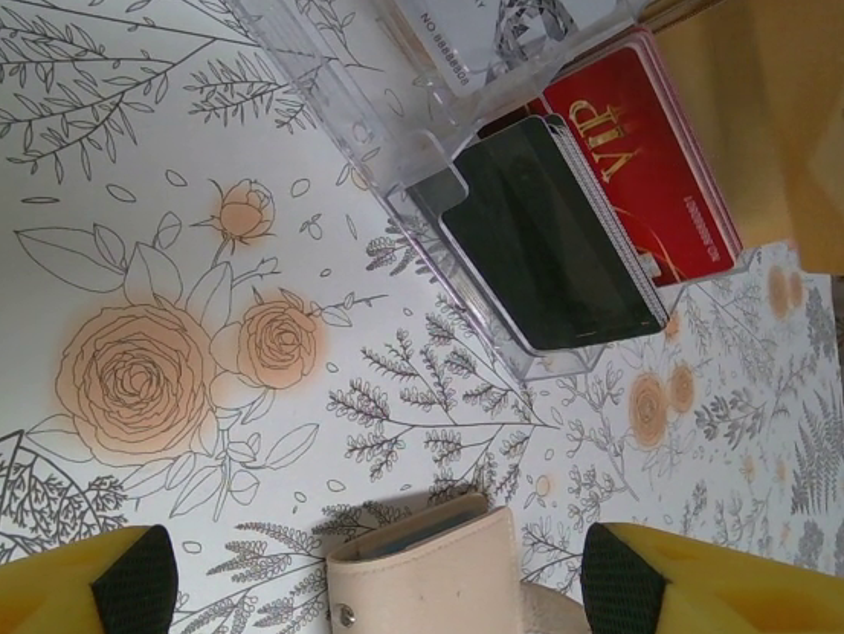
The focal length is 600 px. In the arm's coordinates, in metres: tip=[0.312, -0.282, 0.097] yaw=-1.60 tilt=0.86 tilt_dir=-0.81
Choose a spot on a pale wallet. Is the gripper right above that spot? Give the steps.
Pale wallet: at (431, 608)
Where the gripper would land: (181, 494)
Gap right in the picture ≈ 0.074 m
Gap up in the picture ≈ -0.041 m
Picture right, in the arm's axes = (cos(yaw), sin(yaw)) = (cos(-1.60), sin(-1.60)) = (-0.029, -1.000)
Picture up, in the arm's axes = (-sin(yaw), cos(yaw)) = (1.000, -0.029)
Move = gap right × picture right + gap up × picture up = 0.074 × (-0.029, -1.000) + (-0.041) × (1.000, -0.029) = (-0.043, -0.073) m
Target = tip + move = (0.312, -0.282) + (-0.043, -0.073) = (0.269, -0.355) m
Length of the move = √((-0.043)² + (-0.073)²) = 0.085 m
Lined up (within 0.02 m)? 0.085 ≥ 0.02, so no
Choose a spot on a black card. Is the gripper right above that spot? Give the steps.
Black card: at (545, 234)
Where the gripper would land: (181, 494)
Gap right in the picture ≈ 0.107 m
Gap up in the picture ≈ 0.078 m
Picture right, in the arm's axes = (cos(yaw), sin(yaw)) = (cos(-1.60), sin(-1.60)) = (-0.029, -1.000)
Picture up, in the arm's axes = (-sin(yaw), cos(yaw)) = (1.000, -0.029)
Move = gap right × picture right + gap up × picture up = 0.107 × (-0.029, -1.000) + 0.078 × (1.000, -0.029) = (0.075, -0.109) m
Target = tip + move = (0.312, -0.282) + (0.075, -0.109) = (0.387, -0.391) m
Length of the move = √(0.075² + (-0.109)²) = 0.132 m
Lined up (within 0.02 m)? 0.132 ≥ 0.02, so no
